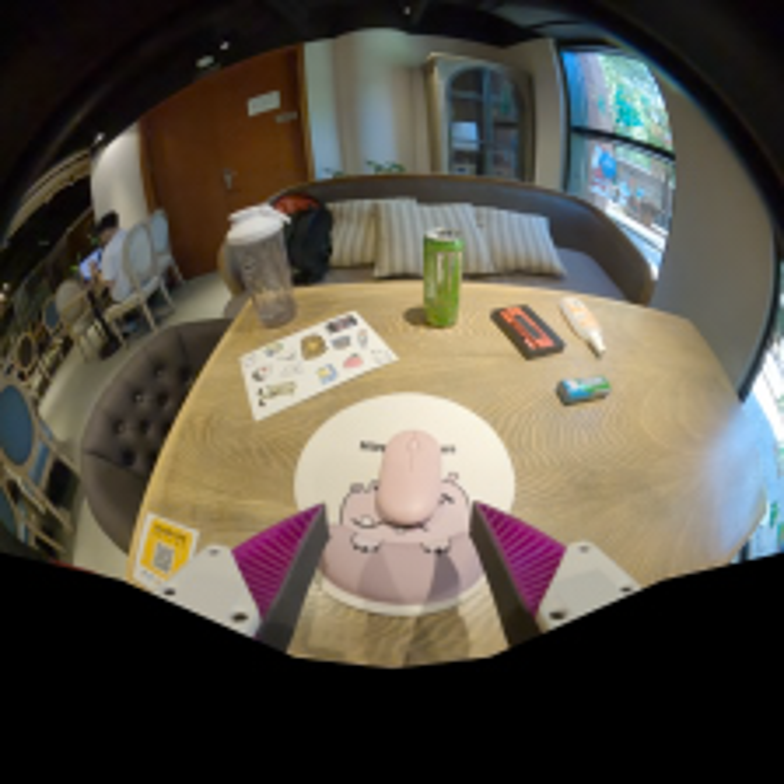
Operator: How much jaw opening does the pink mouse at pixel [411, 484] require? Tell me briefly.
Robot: Roughly 59 millimeters.
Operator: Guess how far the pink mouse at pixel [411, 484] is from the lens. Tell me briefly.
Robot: 289 millimeters from the camera.
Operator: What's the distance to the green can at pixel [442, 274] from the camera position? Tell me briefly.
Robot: Around 408 millimeters.
